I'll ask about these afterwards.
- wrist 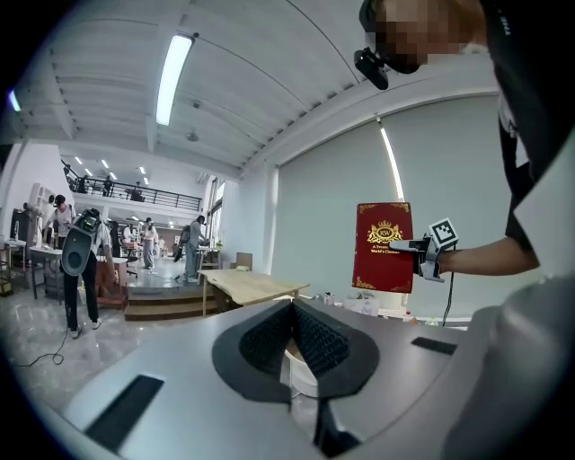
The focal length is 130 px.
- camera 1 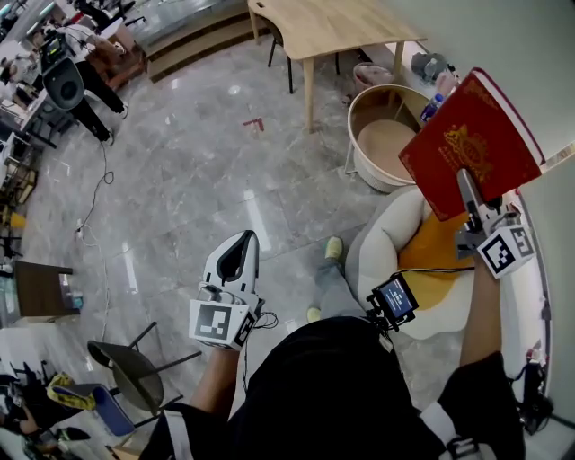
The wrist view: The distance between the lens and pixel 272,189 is 2.2 m.
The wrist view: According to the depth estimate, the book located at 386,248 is 0.4 m from the camera.
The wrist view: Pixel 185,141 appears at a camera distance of 1.8 m.
